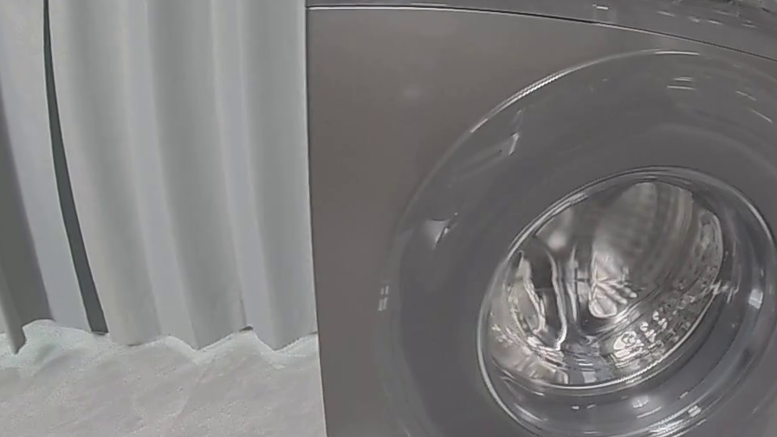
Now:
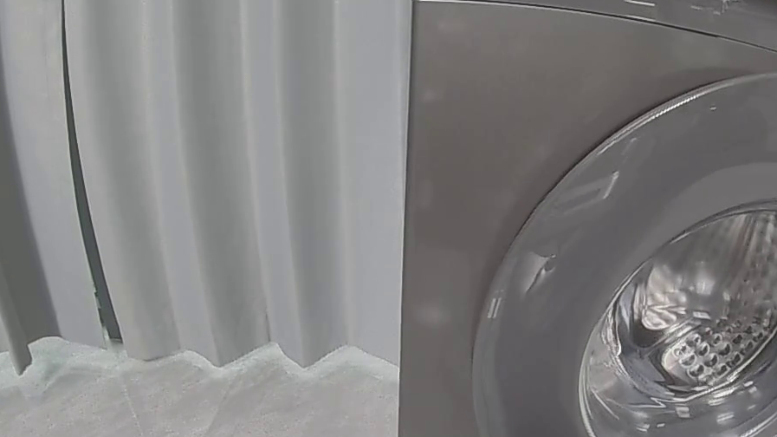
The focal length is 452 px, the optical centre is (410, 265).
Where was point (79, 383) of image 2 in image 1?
[67, 367]
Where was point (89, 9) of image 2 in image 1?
[69, 17]
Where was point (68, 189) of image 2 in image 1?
[51, 187]
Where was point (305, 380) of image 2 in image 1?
[275, 368]
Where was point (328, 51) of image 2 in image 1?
[291, 54]
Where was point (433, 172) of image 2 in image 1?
[331, 160]
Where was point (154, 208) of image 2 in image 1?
[132, 205]
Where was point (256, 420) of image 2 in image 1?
[226, 406]
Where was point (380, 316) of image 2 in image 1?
hidden
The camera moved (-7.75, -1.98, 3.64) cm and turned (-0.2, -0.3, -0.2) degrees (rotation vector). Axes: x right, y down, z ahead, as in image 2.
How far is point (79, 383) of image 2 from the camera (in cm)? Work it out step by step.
Same point in image 1: (67, 367)
Lens distortion: too large to triangulate
Estimated depth ≈ 92.6 cm
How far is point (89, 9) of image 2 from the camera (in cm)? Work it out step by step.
Same point in image 1: (69, 17)
Lens distortion: too large to triangulate
Estimated depth ≈ 69.3 cm
